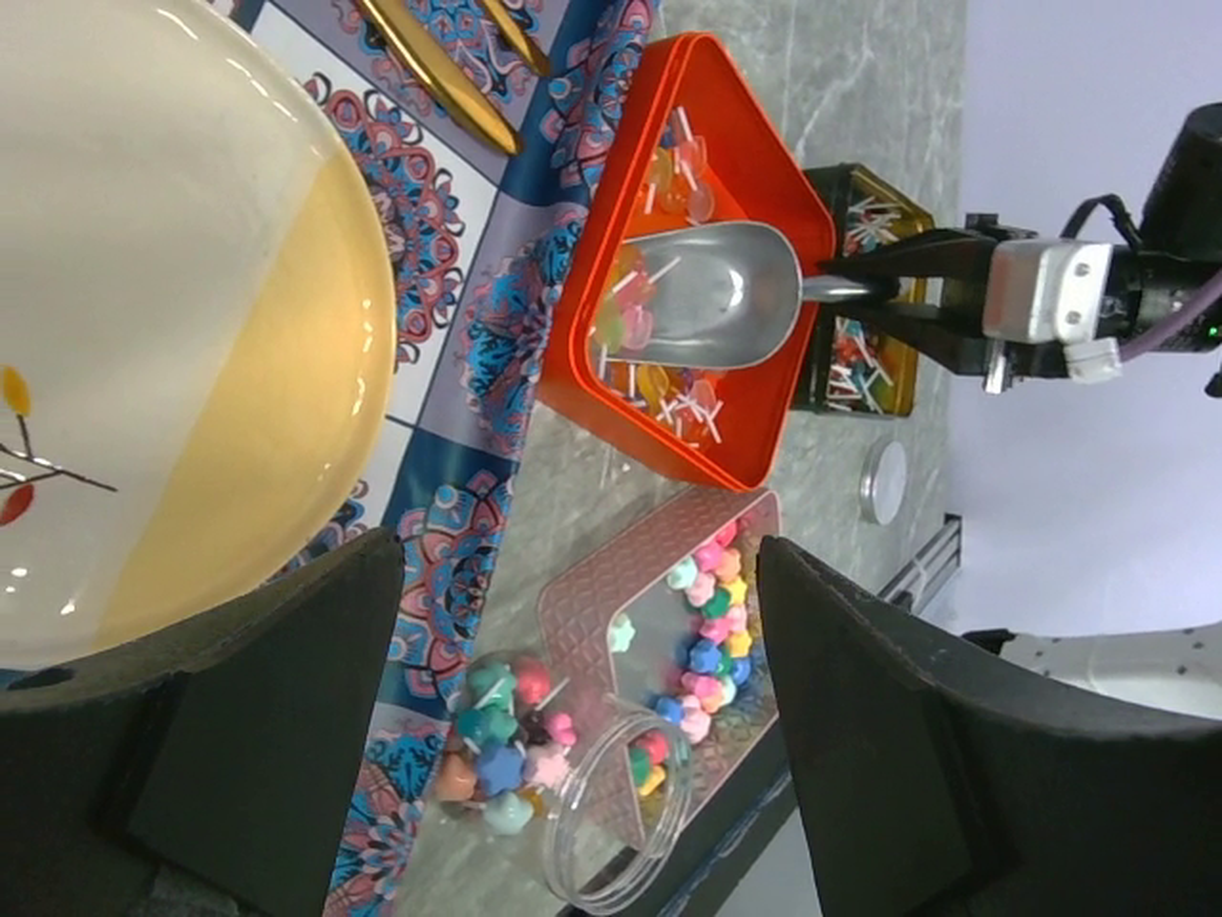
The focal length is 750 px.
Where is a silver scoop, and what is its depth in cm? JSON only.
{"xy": [728, 300], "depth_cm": 43.3}
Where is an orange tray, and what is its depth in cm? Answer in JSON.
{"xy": [690, 71], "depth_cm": 37.9}
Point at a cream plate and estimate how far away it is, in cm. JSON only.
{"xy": [197, 295], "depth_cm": 24.3}
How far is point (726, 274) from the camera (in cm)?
42.9
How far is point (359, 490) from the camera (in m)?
0.31
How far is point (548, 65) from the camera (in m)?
0.35
